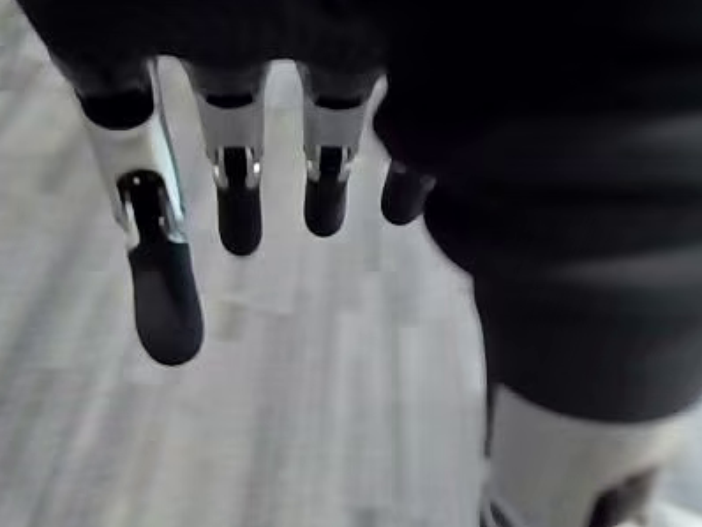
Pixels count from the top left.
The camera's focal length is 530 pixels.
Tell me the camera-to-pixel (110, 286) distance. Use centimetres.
65.3 cm
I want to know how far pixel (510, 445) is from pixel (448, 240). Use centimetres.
3.8 cm
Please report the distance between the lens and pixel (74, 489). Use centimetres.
48.7 cm
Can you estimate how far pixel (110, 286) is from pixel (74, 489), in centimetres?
25.8 cm
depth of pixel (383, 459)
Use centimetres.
60.2 cm
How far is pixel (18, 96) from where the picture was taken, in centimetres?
83.5 cm
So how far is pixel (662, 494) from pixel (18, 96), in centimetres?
108.3 cm
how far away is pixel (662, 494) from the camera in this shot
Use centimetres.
68.6 cm
